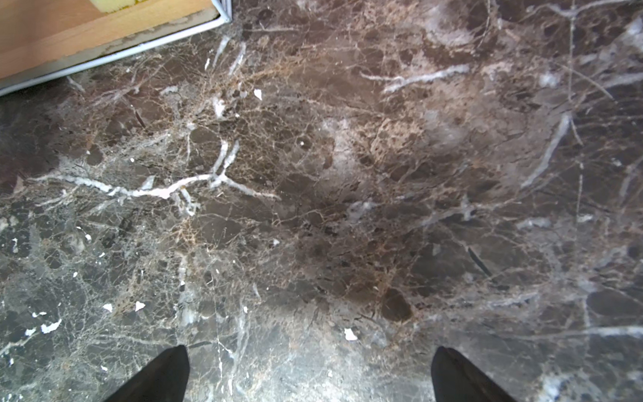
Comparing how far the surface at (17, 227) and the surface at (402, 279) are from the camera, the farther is the surface at (17, 227).
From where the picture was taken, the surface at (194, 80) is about 19.1 centimetres away.
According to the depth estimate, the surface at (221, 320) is 15.9 centimetres from the camera.
